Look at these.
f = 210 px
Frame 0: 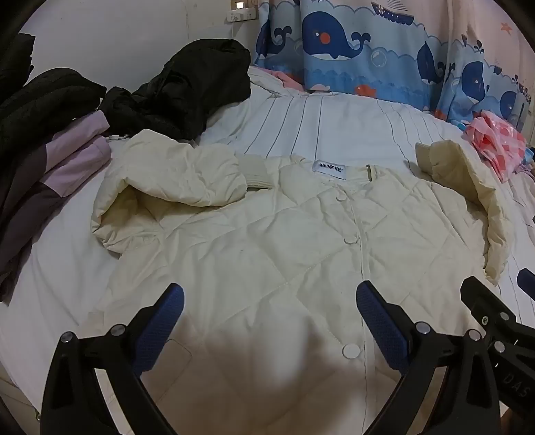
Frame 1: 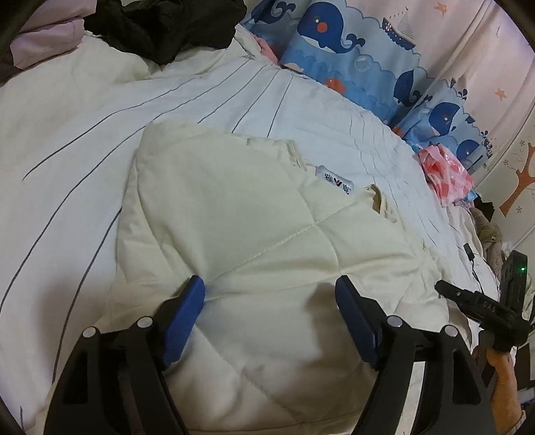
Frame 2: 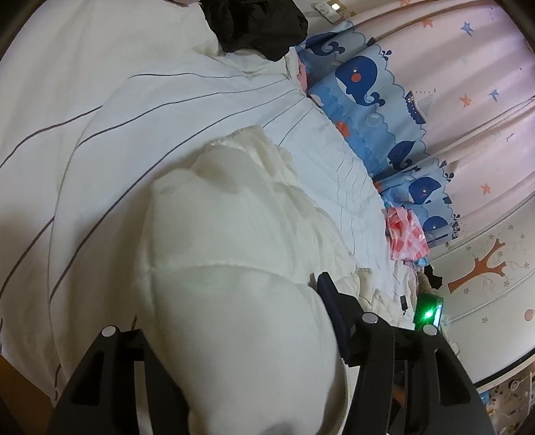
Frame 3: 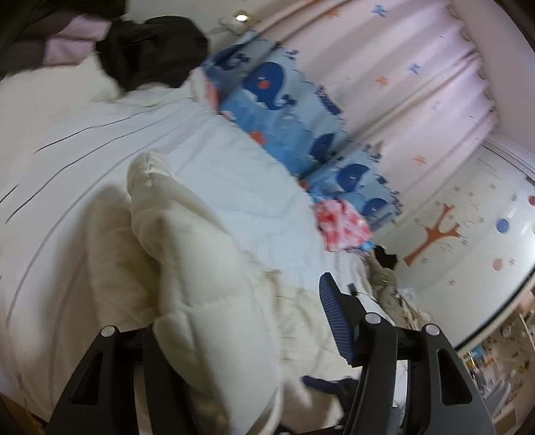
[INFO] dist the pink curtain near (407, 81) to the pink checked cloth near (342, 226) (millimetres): 1048
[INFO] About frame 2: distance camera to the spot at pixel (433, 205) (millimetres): 1104
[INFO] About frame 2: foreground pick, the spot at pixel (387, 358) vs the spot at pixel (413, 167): spot at pixel (387, 358)
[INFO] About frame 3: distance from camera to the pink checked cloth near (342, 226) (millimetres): 1030
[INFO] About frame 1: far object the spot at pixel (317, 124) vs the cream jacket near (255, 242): spot at pixel (317, 124)
